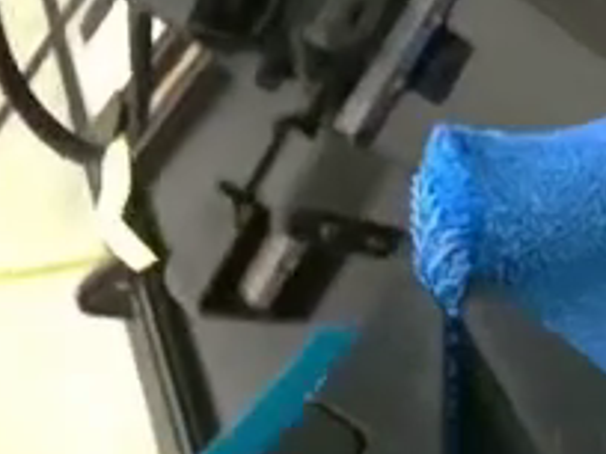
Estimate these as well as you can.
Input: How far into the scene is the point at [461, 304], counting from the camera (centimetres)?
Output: 9.8 centimetres.
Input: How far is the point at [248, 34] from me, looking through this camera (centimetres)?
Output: 22.9 centimetres.
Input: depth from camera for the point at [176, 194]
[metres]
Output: 0.783 metres.
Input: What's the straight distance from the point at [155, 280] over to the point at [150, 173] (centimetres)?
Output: 9.5 centimetres.
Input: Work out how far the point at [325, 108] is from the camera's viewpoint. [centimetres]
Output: 24.9 centimetres.
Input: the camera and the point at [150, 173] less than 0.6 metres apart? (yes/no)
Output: No.
